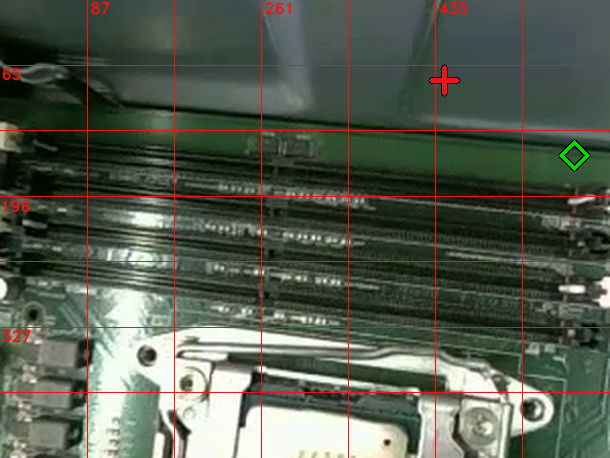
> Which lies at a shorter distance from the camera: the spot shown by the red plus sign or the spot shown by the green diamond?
the spot shown by the red plus sign
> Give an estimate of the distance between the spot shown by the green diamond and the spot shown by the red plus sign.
51 mm
